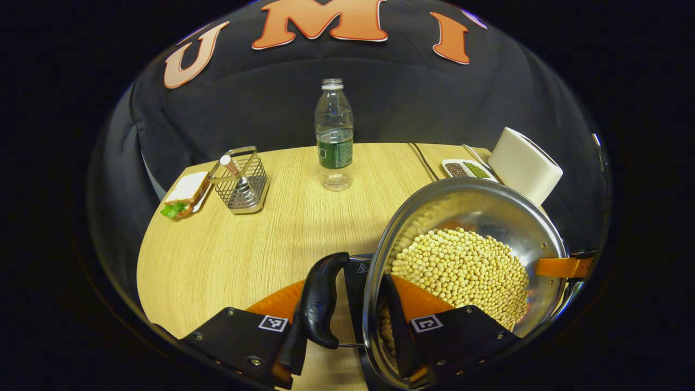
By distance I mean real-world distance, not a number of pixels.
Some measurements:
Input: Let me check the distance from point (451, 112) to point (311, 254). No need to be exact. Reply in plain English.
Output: approx 24 inches
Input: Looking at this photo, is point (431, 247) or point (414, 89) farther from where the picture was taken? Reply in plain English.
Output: Point (414, 89) is farther.
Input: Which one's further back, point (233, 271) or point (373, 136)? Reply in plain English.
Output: Point (373, 136), it's more distant.
